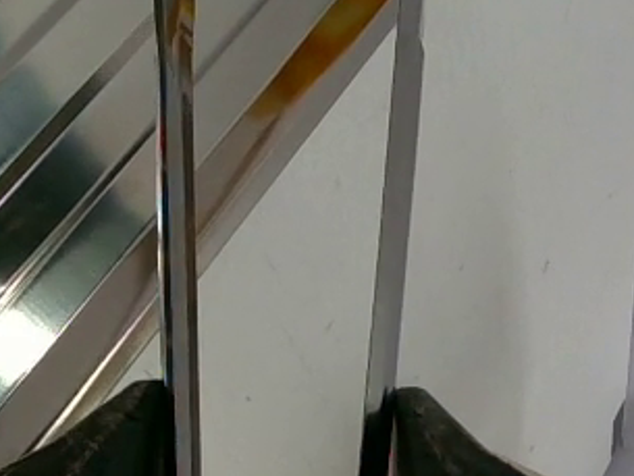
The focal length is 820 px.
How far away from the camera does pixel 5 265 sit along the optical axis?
20.5 centimetres

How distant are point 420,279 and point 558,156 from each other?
0.156 m

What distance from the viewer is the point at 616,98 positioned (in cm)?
56.3

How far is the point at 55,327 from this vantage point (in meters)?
0.223

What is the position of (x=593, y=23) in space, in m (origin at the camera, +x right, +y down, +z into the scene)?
(0.160, -0.123, 0.487)

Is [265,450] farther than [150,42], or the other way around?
[265,450]

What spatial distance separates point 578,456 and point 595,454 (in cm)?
7.5

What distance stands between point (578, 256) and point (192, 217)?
0.425m

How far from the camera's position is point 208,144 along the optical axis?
0.826 feet

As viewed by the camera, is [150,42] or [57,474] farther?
[150,42]

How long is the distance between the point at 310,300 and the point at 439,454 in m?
0.225

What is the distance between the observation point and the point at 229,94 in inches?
9.95

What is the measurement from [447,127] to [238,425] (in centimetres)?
16.6

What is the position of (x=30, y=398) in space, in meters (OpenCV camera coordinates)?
(-0.079, 0.044, 0.220)

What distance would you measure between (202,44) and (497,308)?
320 mm

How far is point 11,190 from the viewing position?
0.201 m

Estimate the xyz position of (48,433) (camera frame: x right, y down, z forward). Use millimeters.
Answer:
(-75, 55, 224)

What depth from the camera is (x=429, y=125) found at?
0.364m

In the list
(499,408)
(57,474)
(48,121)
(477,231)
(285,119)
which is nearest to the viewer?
(57,474)

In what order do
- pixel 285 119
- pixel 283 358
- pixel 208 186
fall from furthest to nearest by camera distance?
pixel 283 358 > pixel 285 119 > pixel 208 186

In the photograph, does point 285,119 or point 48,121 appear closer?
point 48,121

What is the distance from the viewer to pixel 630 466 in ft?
3.583

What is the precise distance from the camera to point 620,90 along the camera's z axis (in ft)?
1.859
